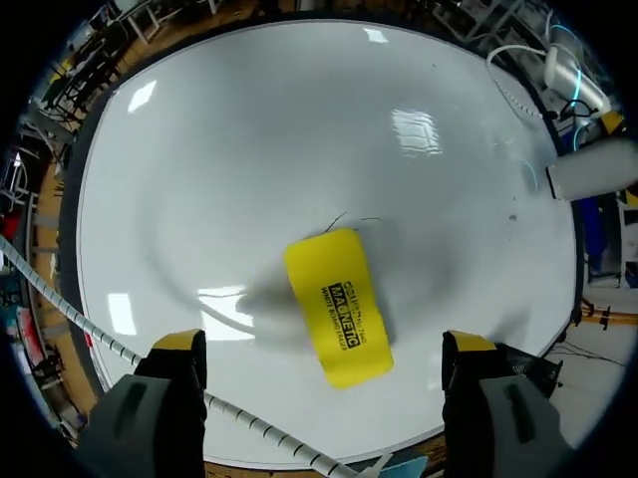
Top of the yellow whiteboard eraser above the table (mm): 29
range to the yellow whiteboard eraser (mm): 128
